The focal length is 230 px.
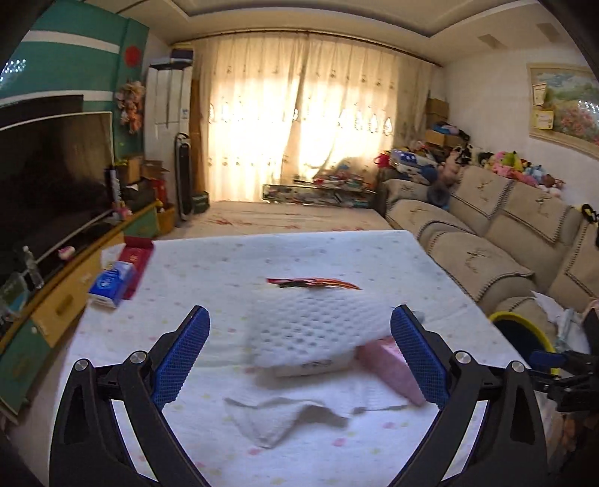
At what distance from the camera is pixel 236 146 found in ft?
8.296

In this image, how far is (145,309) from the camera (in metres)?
0.255

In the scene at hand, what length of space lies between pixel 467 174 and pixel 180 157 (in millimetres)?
2824

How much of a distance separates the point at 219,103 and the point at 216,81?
1.030 feet

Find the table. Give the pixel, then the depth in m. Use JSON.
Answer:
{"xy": [225, 262], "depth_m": 0.363}

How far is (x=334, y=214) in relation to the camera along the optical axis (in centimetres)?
226.5

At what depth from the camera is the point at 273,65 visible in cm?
208.5

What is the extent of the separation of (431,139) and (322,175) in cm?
144.7

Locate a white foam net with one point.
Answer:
[315, 330]

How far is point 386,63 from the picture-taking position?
2031mm

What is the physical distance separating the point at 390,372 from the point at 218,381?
0.168 m

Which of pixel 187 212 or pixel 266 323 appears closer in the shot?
pixel 266 323

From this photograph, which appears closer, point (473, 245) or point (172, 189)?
point (473, 245)

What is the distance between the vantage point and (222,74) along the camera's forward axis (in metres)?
2.083

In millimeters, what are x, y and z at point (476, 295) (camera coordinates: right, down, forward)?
(906, 246, 885)

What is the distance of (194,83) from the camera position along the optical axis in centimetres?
207.7

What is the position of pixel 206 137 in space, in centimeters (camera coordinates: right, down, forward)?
(-109.9, -133.3, 242.6)

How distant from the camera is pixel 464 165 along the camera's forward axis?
1.792 meters

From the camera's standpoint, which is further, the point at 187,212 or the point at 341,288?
the point at 187,212
